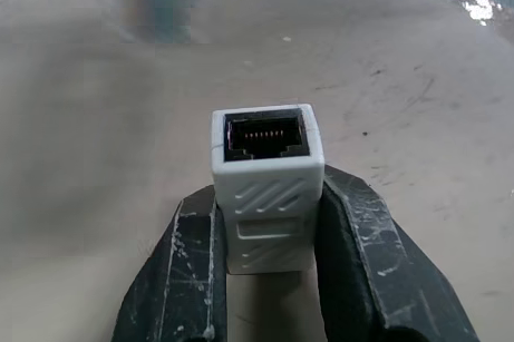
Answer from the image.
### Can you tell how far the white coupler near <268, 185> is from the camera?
0.080 m.

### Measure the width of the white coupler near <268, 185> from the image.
0.019 m.

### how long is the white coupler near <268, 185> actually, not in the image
0.036 m.

